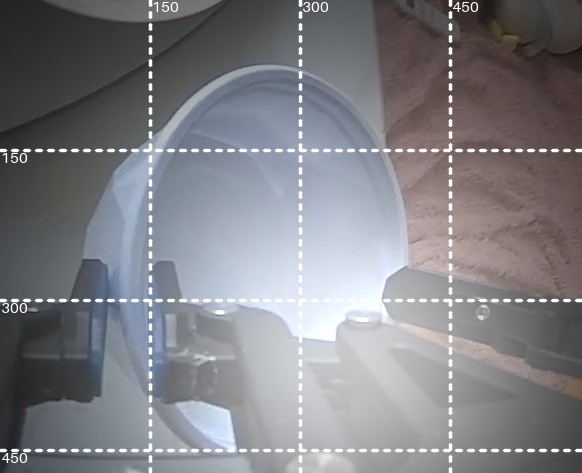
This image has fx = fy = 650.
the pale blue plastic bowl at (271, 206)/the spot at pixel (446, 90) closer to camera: The pale blue plastic bowl at (271, 206)
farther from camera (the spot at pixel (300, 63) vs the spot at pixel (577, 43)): The spot at pixel (577, 43)
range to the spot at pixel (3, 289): 268 mm
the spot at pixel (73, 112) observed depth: 293 mm
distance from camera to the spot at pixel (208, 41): 342 mm
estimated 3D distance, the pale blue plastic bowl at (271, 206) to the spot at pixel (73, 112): 136 mm
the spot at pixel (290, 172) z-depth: 208 mm
